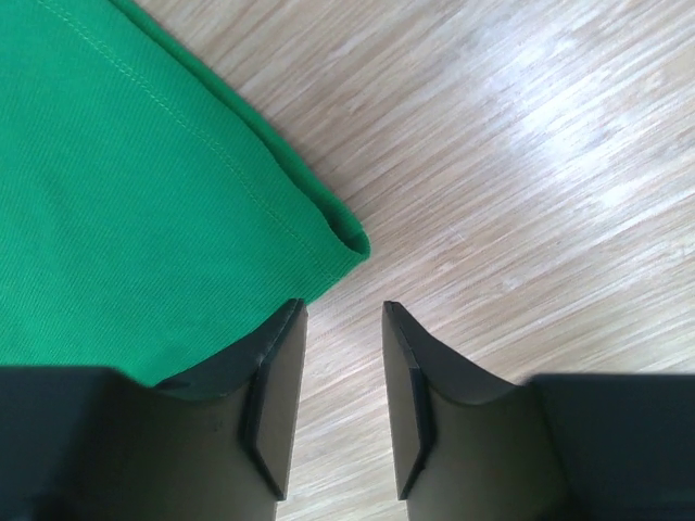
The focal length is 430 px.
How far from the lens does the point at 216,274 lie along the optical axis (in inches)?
7.15

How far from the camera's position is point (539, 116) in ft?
0.474

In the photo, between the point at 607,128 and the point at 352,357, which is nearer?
the point at 607,128

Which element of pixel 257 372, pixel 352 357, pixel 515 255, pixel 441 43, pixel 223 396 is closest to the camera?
pixel 223 396

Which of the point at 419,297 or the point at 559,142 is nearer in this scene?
the point at 559,142

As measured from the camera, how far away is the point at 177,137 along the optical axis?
0.160m

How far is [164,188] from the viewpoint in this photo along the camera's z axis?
169 millimetres

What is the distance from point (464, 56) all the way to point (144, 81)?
0.112 metres

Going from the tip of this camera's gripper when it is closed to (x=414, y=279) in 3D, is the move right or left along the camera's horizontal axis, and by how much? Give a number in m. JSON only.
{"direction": "right", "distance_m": 0.030}

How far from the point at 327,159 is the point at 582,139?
90 mm

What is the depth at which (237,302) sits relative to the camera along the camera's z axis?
186 mm

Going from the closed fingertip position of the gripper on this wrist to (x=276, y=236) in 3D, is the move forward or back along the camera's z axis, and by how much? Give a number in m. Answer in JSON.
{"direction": "forward", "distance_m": 0.022}

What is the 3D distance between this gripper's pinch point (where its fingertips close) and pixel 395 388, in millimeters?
41

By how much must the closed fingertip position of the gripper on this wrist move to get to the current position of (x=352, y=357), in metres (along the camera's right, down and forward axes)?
(0.004, 0.027, 0.045)

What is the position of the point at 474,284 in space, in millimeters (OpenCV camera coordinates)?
(51, 10, 173)

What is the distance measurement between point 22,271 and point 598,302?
0.829 ft

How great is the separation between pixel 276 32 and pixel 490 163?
3.43 inches

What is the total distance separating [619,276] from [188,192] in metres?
0.173

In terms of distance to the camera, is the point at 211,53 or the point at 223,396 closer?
the point at 223,396

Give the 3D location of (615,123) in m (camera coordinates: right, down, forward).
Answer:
(0.090, -0.046, 0.143)

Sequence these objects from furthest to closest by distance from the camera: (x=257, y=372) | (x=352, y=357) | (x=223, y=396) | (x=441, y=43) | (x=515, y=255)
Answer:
(x=352, y=357)
(x=515, y=255)
(x=441, y=43)
(x=257, y=372)
(x=223, y=396)

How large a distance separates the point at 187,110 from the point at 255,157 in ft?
0.097

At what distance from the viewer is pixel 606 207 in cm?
15.4

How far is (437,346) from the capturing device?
0.330 feet

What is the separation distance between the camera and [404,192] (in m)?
0.161

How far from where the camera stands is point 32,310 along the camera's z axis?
0.203m

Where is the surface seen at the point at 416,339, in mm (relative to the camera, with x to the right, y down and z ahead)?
(17, 20, 106)
